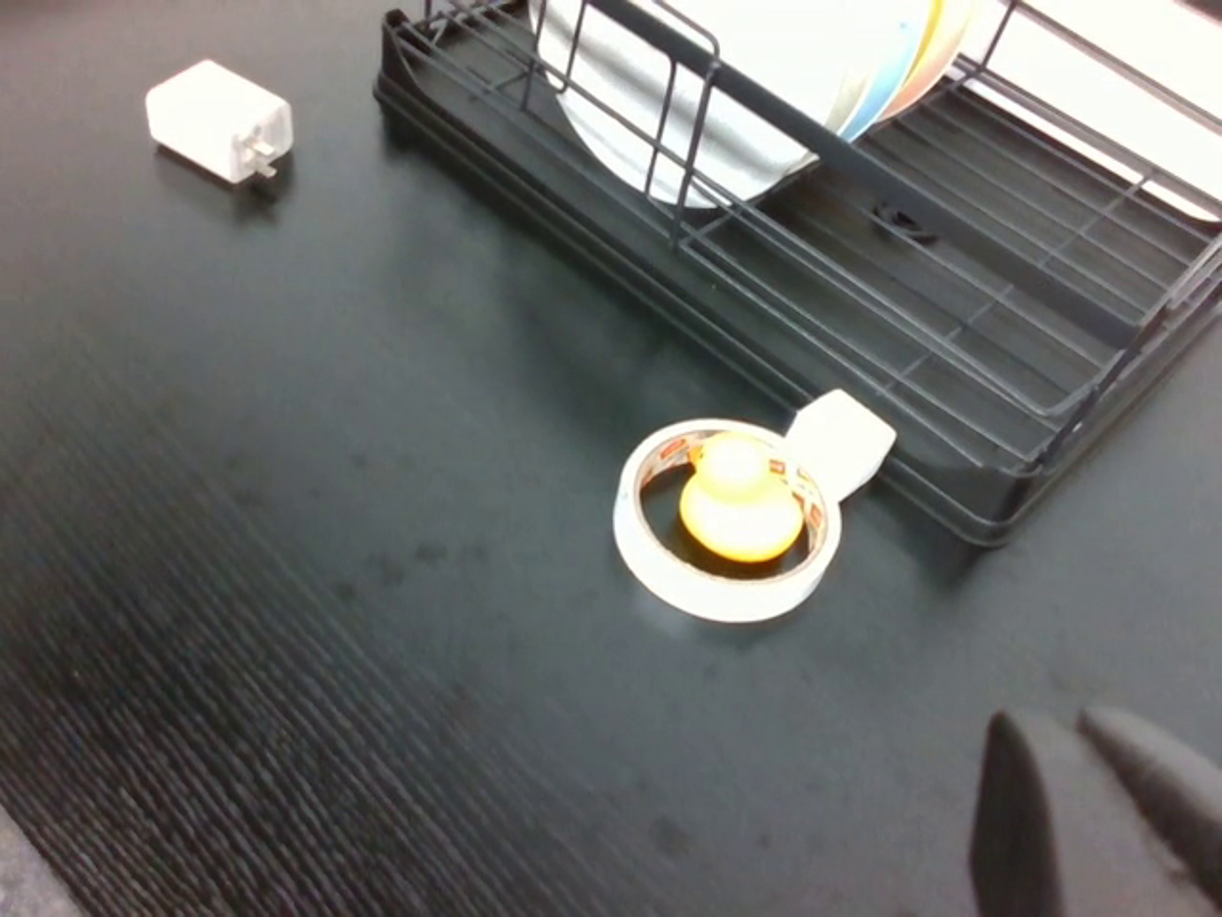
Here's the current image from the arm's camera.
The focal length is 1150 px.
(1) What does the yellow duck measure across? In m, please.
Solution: 0.051
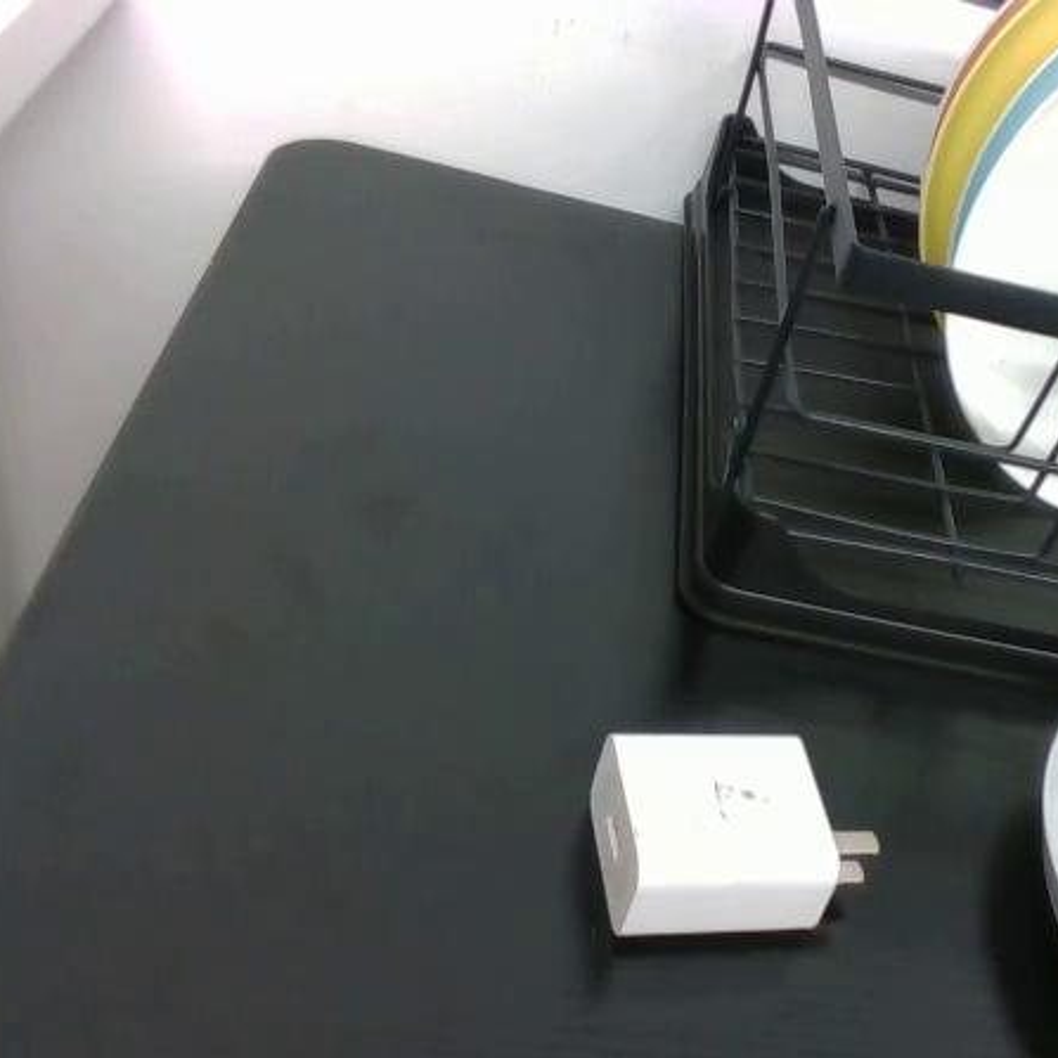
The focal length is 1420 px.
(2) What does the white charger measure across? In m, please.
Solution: 0.052
